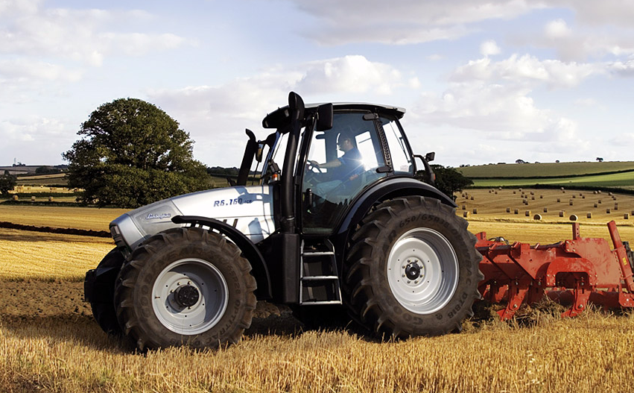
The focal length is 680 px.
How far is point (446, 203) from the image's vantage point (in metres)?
7.91

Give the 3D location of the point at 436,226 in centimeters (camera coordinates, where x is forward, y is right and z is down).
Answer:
(742, 130, 32)

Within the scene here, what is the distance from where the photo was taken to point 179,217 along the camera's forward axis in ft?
22.4

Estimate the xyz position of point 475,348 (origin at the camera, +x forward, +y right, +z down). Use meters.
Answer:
(6.63, 1.54, 1.47)

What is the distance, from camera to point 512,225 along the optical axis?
33695 mm

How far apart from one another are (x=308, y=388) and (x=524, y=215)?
38.0 meters

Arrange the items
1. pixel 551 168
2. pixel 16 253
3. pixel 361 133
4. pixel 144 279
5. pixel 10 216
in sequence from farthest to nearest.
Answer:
pixel 551 168, pixel 10 216, pixel 16 253, pixel 361 133, pixel 144 279

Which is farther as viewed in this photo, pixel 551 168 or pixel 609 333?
pixel 551 168

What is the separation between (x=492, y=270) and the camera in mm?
8723

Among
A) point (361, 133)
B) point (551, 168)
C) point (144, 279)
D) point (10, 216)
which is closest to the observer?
point (144, 279)

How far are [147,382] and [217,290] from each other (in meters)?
1.39

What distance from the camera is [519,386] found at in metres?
5.35

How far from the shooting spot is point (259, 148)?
8.03 meters

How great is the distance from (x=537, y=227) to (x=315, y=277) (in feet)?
90.0

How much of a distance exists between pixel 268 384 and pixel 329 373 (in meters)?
0.57

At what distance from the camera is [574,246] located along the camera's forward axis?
27.8 feet

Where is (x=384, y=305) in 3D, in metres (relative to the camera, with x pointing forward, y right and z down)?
(7.01, 0.69, 1.11)

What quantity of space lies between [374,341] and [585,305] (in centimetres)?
311

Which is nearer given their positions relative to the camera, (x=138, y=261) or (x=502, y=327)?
(x=138, y=261)

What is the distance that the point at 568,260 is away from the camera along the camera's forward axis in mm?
8381

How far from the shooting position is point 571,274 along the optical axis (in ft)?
28.3

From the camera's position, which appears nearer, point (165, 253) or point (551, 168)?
point (165, 253)

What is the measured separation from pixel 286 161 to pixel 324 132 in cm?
63
